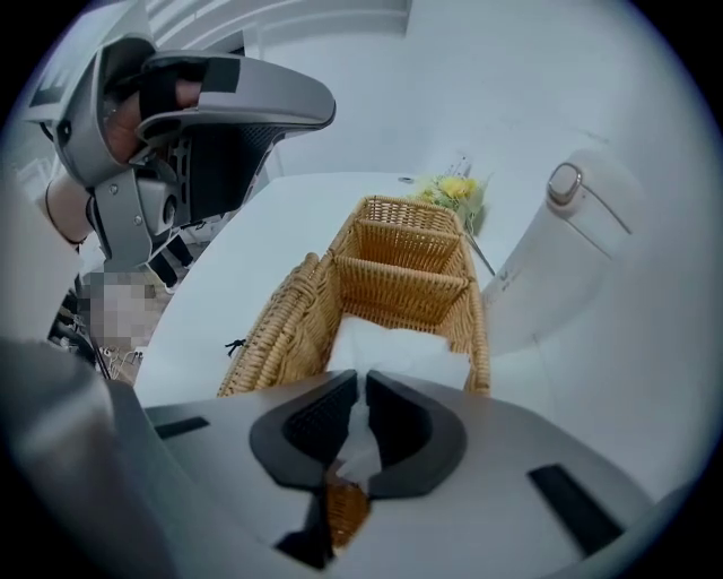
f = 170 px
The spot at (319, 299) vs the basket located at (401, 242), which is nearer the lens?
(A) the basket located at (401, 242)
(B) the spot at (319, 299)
B

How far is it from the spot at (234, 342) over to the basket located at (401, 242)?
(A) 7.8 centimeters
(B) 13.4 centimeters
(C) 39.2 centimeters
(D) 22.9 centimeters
D

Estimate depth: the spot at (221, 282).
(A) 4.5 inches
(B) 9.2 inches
B

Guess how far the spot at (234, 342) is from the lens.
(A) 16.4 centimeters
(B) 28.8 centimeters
A

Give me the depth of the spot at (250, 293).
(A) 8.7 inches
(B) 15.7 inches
A

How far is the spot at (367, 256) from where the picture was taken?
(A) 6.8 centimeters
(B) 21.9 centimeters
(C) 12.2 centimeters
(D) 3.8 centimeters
B

